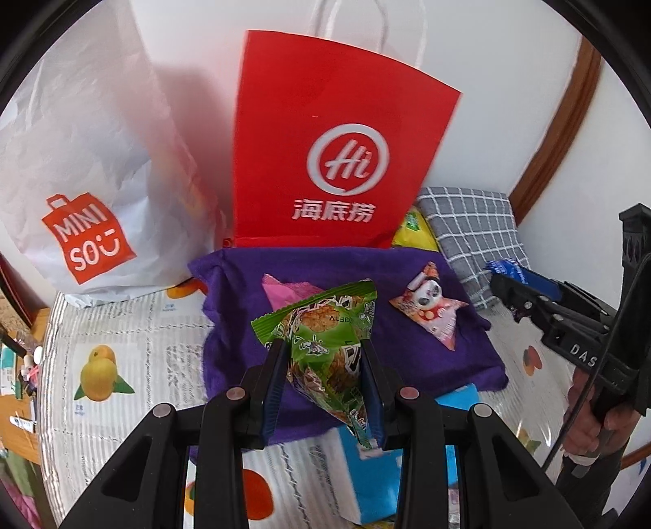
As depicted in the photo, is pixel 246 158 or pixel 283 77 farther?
pixel 246 158

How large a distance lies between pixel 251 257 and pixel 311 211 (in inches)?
3.47

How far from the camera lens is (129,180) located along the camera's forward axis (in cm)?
13.8

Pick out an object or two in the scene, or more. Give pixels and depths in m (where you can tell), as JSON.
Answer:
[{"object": "red paper bag", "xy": [325, 154], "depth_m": 0.218}, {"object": "green snack packet", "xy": [325, 337], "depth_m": 0.109}, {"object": "panda packet", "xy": [427, 305], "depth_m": 0.293}, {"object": "white Miniso bag", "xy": [81, 171]}, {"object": "purple towel", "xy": [236, 309], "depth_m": 0.262}]

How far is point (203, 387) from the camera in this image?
206 millimetres

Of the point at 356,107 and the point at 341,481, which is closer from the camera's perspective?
the point at 341,481

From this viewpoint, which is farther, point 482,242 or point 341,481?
point 482,242

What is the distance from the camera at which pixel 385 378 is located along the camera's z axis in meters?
0.082

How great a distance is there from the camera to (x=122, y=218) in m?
0.160

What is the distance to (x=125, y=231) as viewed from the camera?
169 mm

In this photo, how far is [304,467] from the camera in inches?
7.09

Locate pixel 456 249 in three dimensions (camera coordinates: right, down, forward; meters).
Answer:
(0.219, -0.053, 0.358)

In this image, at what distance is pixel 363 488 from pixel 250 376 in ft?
0.440

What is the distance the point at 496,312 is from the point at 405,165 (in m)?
0.314

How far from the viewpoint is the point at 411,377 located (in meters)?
0.258

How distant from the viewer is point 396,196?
0.282 meters

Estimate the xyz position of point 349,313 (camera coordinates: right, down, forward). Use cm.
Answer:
(1.4, 1.6, 12.3)

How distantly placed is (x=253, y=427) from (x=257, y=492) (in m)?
0.171
